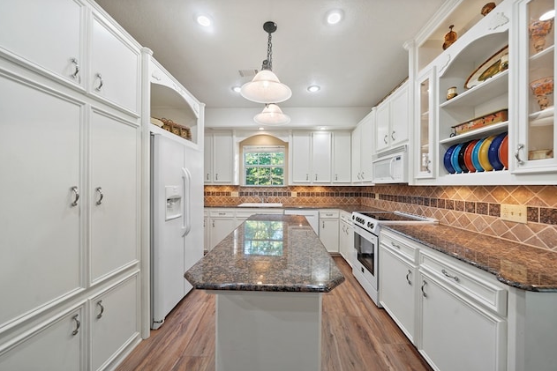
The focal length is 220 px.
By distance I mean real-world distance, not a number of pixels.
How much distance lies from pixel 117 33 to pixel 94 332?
2003mm

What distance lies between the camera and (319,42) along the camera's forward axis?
2.16 m

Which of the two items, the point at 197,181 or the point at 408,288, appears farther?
the point at 197,181

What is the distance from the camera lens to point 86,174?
4.22 feet

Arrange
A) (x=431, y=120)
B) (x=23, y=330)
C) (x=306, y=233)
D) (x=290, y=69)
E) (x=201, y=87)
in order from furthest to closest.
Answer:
(x=201, y=87) > (x=290, y=69) > (x=431, y=120) > (x=306, y=233) > (x=23, y=330)

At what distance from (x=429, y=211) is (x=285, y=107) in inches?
109

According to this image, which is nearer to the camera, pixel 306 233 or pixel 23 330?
pixel 23 330

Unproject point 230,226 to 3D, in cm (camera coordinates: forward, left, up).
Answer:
(392, 87, -74)

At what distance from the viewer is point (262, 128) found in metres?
4.20

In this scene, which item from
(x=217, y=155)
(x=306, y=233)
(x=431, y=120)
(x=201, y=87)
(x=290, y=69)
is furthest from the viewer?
(x=217, y=155)

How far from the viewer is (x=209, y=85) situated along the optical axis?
10.2ft

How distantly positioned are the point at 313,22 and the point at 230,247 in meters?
1.99

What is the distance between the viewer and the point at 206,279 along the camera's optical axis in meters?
0.84

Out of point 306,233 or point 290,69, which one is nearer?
point 306,233

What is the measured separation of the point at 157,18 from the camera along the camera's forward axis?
73.2 inches

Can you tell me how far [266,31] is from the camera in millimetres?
1954

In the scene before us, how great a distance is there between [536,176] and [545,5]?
0.87 m

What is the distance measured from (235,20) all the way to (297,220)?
191cm

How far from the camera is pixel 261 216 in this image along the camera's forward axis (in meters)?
2.54

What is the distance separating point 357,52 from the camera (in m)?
2.31

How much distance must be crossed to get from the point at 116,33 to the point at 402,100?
265 cm

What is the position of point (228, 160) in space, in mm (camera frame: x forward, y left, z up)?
(4188, 978, 479)

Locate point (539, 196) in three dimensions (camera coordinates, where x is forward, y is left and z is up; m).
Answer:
(1.36, -1.65, -0.07)
